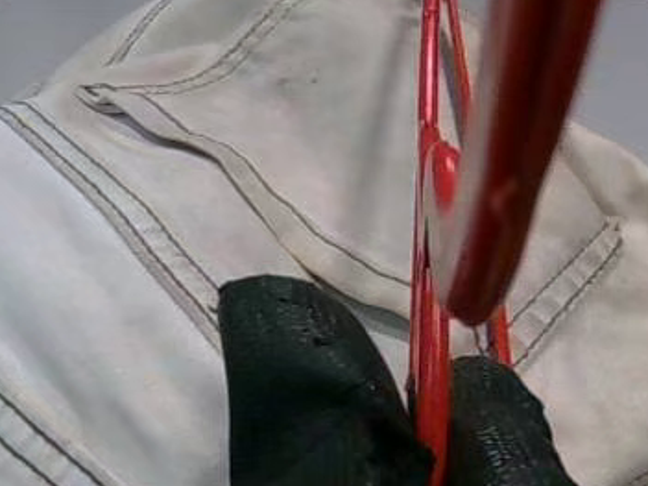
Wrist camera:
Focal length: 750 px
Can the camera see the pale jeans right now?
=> Yes.
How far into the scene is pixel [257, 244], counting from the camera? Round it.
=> 18 centimetres.
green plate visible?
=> No.
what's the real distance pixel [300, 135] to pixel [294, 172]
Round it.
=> 2 centimetres.
